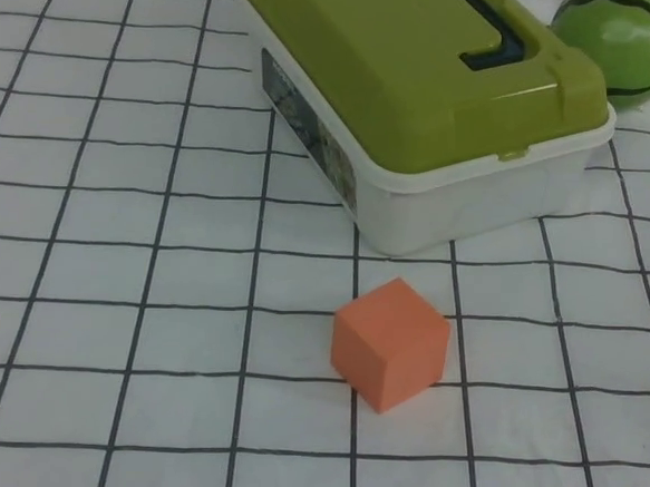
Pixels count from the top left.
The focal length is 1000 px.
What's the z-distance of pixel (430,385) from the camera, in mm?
435mm from the camera.
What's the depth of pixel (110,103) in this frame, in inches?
Roughly 23.0in from the viewpoint.
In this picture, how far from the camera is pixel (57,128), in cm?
Roughly 56.2cm from the viewpoint.
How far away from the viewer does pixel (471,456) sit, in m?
Close to 0.408m.
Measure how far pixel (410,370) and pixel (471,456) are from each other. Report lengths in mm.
Best guess: 43mm.
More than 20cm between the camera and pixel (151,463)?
Yes
